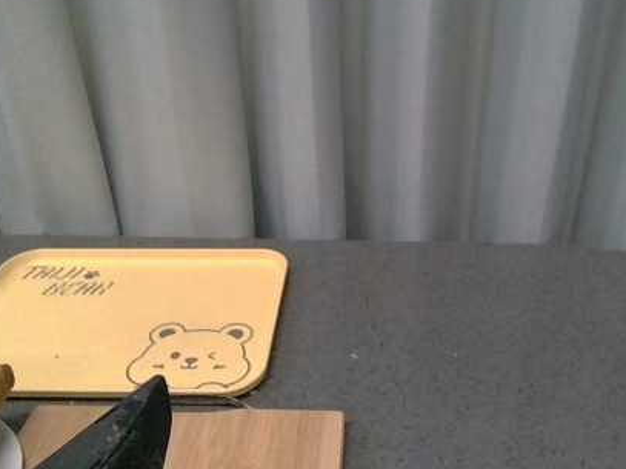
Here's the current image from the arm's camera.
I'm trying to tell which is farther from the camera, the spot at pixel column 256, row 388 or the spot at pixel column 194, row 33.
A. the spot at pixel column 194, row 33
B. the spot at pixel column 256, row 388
A
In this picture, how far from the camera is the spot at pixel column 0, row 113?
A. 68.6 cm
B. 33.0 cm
A
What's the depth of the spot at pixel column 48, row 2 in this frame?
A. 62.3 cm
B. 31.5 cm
A
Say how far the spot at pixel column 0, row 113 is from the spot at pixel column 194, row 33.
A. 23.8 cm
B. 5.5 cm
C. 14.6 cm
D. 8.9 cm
A
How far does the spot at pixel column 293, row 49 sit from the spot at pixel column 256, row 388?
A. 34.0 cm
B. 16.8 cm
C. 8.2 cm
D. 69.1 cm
A
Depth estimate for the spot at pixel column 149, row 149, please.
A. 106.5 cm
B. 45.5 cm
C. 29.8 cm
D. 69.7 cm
D
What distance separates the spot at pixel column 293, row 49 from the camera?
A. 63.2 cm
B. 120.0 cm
A
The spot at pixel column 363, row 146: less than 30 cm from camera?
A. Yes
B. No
B
